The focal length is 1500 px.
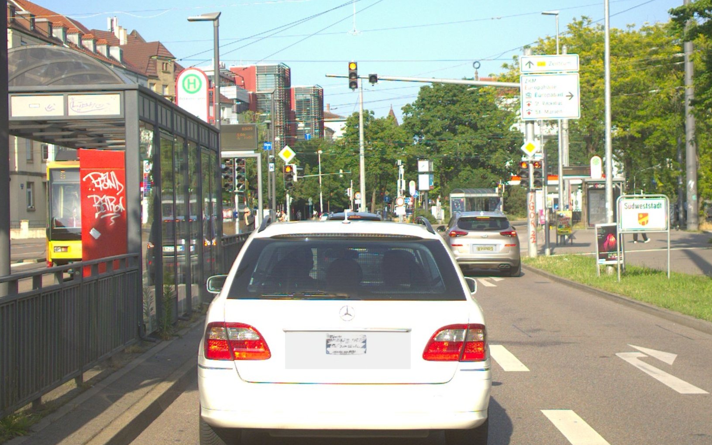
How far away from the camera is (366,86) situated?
45131 millimetres

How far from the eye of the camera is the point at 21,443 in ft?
29.2

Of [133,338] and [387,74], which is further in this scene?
[387,74]

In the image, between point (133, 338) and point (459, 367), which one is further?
point (133, 338)

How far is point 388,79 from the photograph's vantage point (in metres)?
45.0

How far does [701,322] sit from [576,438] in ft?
35.8

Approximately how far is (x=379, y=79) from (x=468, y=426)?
122ft

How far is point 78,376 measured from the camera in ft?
36.8

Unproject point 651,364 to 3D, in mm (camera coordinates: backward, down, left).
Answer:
(-15598, 1476, -3086)

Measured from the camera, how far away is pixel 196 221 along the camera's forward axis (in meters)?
18.7

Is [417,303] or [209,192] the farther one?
[209,192]

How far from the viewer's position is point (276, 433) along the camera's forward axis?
8179 mm

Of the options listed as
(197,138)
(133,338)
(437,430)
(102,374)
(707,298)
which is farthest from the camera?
(707,298)

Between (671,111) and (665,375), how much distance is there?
65667 mm

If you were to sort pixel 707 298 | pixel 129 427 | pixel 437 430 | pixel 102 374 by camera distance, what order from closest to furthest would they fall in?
pixel 437 430
pixel 129 427
pixel 102 374
pixel 707 298

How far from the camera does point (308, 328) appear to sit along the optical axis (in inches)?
322

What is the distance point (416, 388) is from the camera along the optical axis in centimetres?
816

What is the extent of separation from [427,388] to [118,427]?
2.59 m

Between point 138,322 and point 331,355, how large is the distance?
19.5 feet

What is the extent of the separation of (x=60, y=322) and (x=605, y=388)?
531 centimetres

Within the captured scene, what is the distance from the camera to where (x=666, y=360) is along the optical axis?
1608cm

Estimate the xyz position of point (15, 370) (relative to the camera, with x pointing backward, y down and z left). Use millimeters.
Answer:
(-9325, 914, 2117)

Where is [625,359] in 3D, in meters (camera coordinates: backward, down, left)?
(-16.17, 1.47, -2.91)
